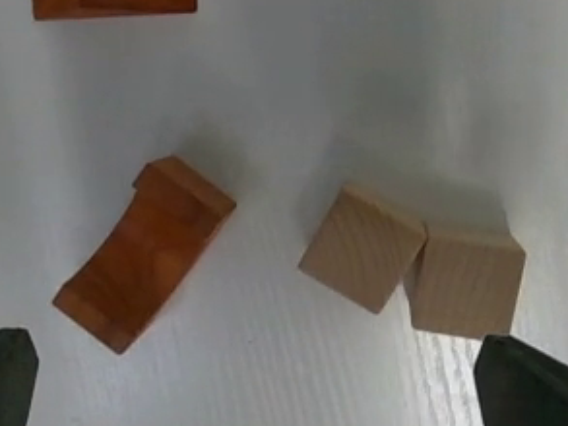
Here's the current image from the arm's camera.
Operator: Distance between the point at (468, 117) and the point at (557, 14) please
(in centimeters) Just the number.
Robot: 4.1
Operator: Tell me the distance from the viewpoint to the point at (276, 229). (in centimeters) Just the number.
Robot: 26.7
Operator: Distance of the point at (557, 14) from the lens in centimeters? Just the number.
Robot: 24.5
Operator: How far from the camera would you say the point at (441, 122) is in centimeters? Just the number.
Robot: 25.4
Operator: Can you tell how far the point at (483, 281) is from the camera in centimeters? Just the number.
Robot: 23.2
